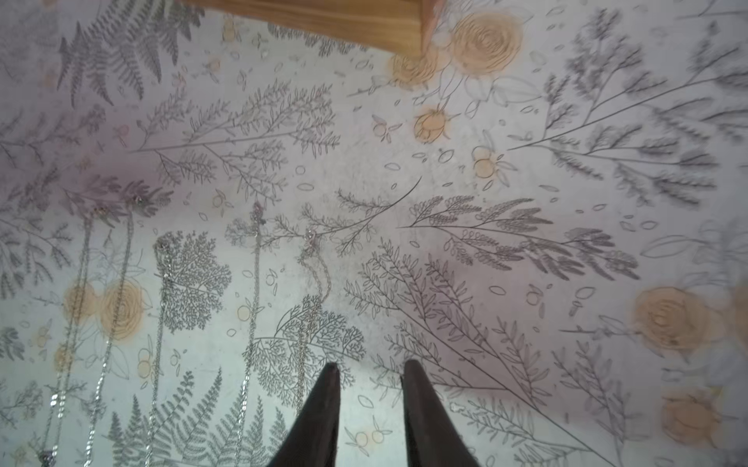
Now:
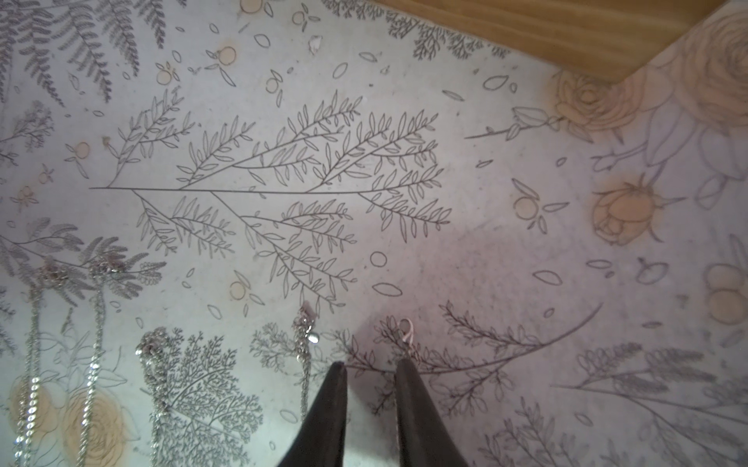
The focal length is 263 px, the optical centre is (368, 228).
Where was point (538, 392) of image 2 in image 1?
[394, 234]
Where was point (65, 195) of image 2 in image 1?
[115, 157]
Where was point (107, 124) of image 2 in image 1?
[140, 113]
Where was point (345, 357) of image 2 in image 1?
[281, 231]
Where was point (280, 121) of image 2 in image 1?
[244, 99]
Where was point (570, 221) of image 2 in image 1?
[404, 134]
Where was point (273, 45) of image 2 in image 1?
[236, 60]
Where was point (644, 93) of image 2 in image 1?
[436, 62]
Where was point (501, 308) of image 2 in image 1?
[370, 188]
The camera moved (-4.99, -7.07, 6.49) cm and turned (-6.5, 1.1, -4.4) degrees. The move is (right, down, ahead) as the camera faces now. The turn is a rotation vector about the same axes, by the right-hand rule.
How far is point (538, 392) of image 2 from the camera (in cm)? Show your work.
In image 1: (394, 234)
Lens distortion: small, but non-square pixels can throw off triangulation
Estimated depth ≈ 9.8 cm
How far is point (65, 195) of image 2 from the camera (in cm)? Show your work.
In image 1: (115, 157)
Lens distortion: small
Without the rotation = (115, 157) rotated by (6.5, -1.1, 4.4) degrees = (102, 101)
Disparity in y = 101 - 195 = -94 px
Pixels from centre = 101 - 228 = -127 px
Depth = (focal length * move down - pixels from centre * move ahead) / disparity = (263 * (-7.07) - (-127) * 6.49) / (-94) = (-1859.41 - (-824.23)) / (-94) = -1035.18 / (-94) = 11.0 cm
